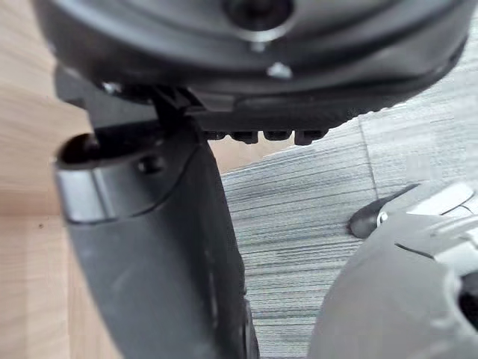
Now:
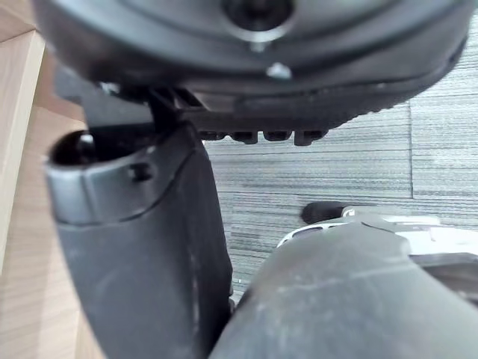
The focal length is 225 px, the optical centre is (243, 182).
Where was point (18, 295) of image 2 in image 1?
out of view
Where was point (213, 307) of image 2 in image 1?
on the gripper
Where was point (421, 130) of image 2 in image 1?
[385, 166]
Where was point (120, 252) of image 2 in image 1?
moved
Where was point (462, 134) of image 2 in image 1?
[425, 165]
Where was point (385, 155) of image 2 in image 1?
[355, 196]
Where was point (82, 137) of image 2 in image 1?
on the gripper
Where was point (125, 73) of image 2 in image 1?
on the gripper
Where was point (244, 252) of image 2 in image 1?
hidden
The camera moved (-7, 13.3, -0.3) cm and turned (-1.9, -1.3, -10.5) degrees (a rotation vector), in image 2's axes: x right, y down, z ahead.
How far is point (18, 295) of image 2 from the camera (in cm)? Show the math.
In image 1: out of view, so can't triangulate
Depth by eye ≈ 40.1 cm
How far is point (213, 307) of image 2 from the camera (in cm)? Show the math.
In image 1: it moves with the camera, so can't triangulate
Depth by eye ≈ 6.5 cm
